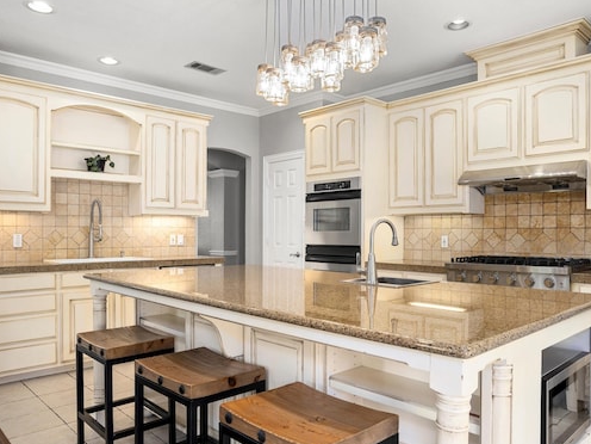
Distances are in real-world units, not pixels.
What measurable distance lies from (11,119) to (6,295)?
1388 millimetres

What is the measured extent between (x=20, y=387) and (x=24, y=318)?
509 mm

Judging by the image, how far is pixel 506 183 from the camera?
3.78 meters

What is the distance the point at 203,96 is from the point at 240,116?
0.58 m

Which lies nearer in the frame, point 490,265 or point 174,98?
point 490,265

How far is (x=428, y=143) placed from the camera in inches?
170

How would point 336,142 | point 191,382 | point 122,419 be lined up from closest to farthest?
point 191,382
point 122,419
point 336,142

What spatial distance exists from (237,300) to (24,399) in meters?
2.47

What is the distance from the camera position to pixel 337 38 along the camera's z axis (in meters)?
2.37

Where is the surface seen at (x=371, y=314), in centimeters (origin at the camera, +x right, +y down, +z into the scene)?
(24, 29, 150)

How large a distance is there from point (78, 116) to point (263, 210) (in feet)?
7.61

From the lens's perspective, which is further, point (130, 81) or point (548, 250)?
point (130, 81)

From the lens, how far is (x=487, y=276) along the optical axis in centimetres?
351

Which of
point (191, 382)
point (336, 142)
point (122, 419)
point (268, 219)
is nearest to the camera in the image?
point (191, 382)

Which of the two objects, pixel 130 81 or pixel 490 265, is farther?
pixel 130 81

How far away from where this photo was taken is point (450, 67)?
14.7 ft

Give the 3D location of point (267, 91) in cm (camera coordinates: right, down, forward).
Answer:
(-15, -71, 272)

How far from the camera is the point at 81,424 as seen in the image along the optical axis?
2623 mm

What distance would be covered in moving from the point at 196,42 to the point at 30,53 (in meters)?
1.48

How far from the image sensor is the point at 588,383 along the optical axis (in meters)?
1.80

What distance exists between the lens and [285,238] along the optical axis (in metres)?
5.81

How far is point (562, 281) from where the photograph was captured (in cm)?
311

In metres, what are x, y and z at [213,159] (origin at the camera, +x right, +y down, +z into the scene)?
(-1.28, -0.98, 7.81)
